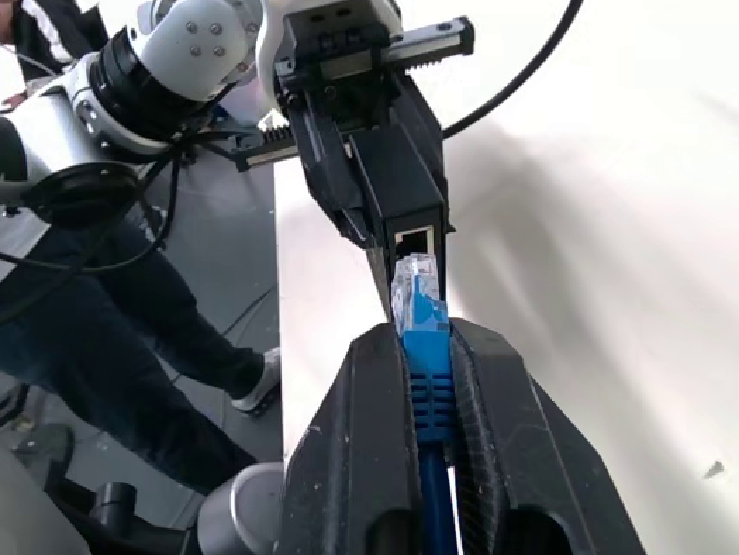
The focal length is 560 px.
camera range to point (724, 482)	7.8 inches
Distance (point (683, 397), point (631, 355))	1.1 inches
point (683, 397) camera depth	8.7 inches
distance to point (548, 240) minus distance to point (494, 479)	9.8 inches
lens-to-point (631, 355) distance	9.6 inches
real distance point (549, 293) to point (724, 482)	4.5 inches
lens-to-point (316, 86) distance	7.5 inches
